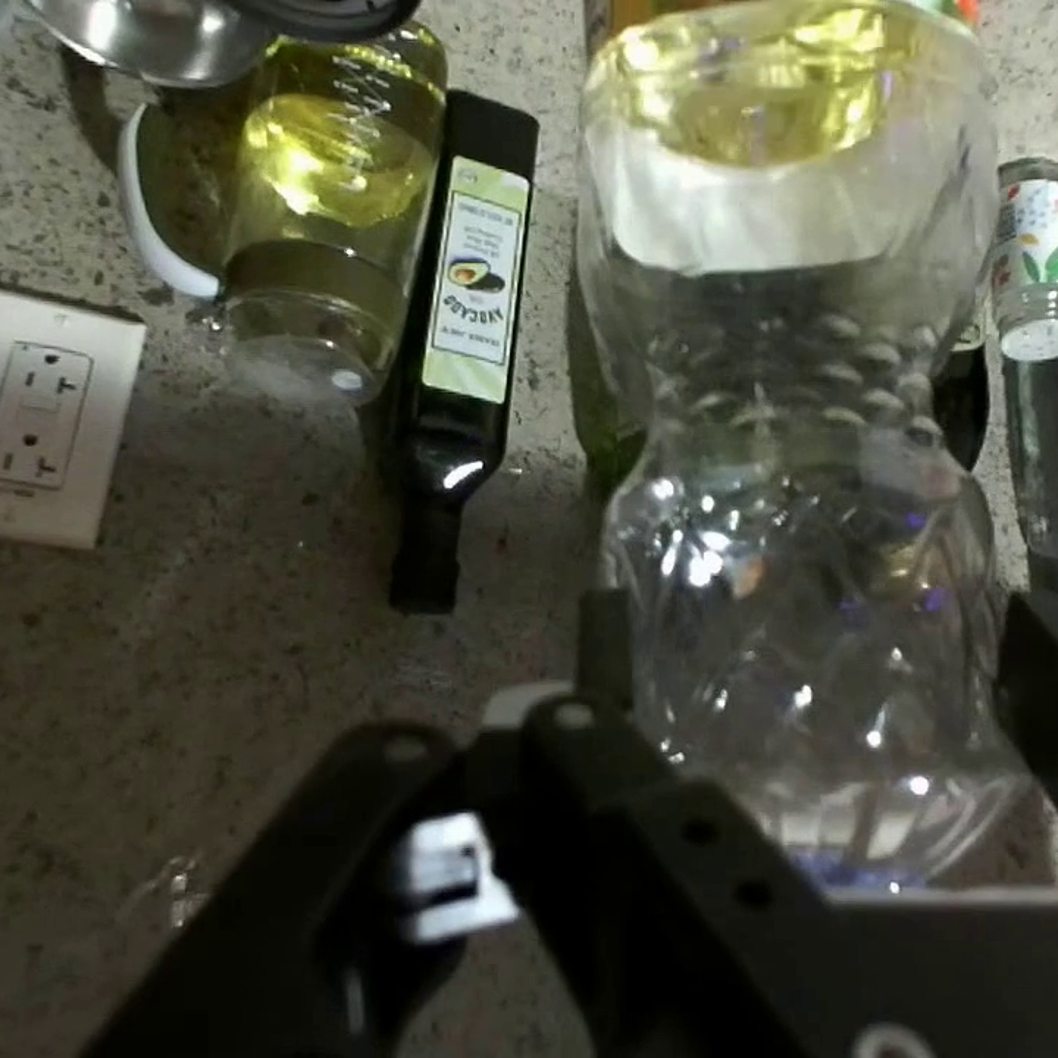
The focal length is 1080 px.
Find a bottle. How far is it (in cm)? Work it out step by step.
Location: (462, 325)
Edges: (428, 612), (482, 99)
Span in pixels = sqrt((482 - 428)^2 + (612 - 99)^2) = 516 px
True span: about 26.8 cm
Depth = focal length * true span / span in pixels = 1080 * 26.8 / 516 = 56.1 cm
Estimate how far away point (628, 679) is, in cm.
13.6
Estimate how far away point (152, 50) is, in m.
0.50
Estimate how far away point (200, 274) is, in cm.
47.3
